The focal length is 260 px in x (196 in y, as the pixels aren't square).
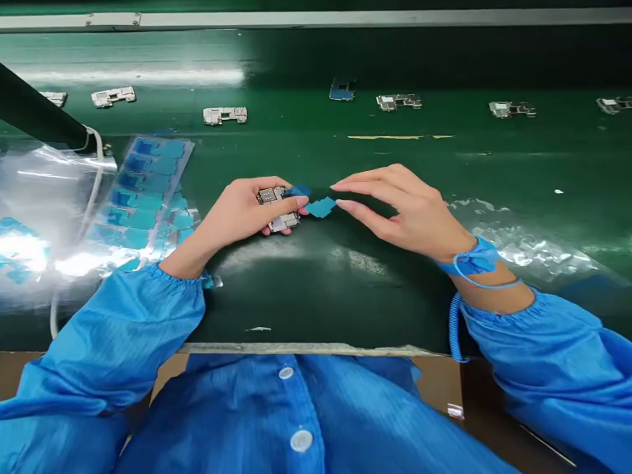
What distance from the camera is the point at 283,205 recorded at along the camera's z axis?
0.923ft

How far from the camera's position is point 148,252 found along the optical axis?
30.8cm

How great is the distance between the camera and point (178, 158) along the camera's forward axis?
33.0 cm

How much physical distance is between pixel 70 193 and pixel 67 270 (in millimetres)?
142

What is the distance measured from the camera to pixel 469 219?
0.405 metres

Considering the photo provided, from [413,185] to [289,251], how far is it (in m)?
0.172

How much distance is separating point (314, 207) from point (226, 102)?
0.277m

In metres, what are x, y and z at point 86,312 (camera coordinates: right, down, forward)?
(-0.212, 0.094, 0.210)

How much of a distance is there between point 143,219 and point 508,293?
0.431 metres

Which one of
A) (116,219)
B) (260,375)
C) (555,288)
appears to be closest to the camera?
(116,219)

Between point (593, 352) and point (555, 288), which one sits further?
point (555, 288)

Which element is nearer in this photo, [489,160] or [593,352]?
[593,352]

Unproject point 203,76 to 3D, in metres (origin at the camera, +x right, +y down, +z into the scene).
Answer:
(-0.181, -0.353, 0.364)

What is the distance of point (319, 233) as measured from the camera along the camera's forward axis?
35.1cm

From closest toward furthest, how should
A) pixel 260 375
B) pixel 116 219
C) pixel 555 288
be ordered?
pixel 116 219 → pixel 260 375 → pixel 555 288

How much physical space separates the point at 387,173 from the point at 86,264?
38.8cm

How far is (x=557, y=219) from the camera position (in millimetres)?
439

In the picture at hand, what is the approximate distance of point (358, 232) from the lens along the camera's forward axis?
0.357 meters

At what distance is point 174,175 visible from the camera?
0.328 metres

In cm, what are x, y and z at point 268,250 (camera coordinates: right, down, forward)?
(-6.3, 2.2, 33.9)

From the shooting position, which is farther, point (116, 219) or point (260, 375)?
point (260, 375)

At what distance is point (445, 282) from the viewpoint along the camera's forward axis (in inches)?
14.68

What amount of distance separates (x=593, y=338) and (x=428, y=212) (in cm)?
22.2
